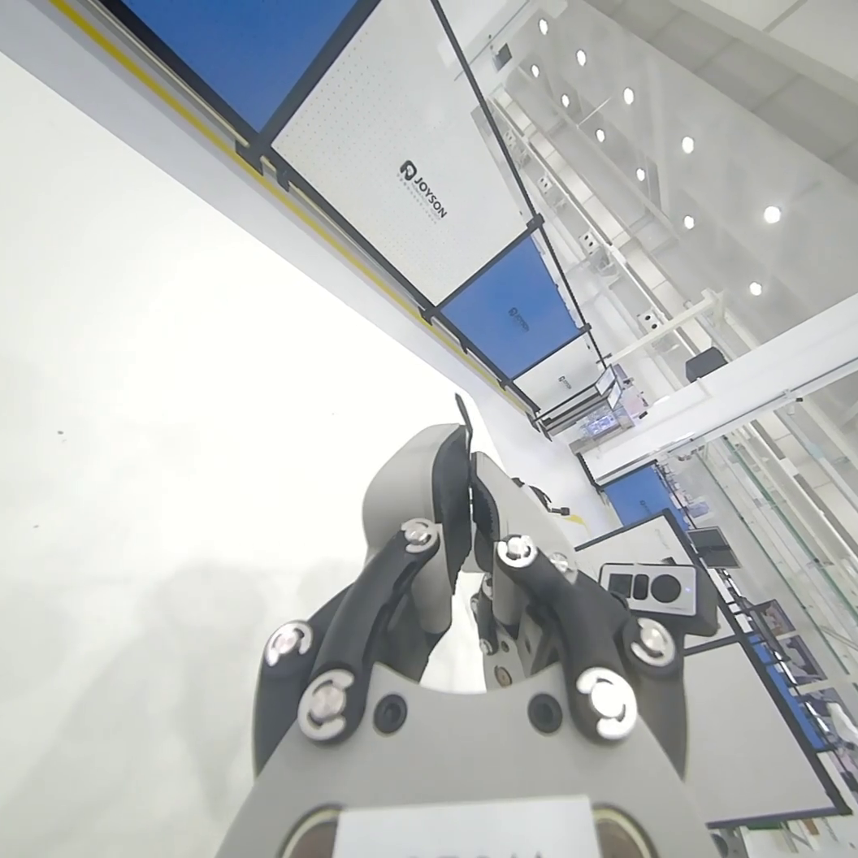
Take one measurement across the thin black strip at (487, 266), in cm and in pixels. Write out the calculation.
Physical size ≈ 90.2 cm
Opposite edges: (436, 314), (541, 217)
Size in the image = √((541 - 436)² + (314 - 217)²) = 143 px
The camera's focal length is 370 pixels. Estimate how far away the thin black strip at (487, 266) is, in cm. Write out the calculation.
Distance from the camera = focal length × physical size / size in the image = 370 × 90.2 / 143 = 233.4 cm
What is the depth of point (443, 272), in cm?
238.7
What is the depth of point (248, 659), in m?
0.200
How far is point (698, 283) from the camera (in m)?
4.754
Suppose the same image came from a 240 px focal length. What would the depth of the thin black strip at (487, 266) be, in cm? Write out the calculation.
Distance from the camera = focal length × physical size / size in the image = 240 × 90.2 / 143 = 151.4 cm
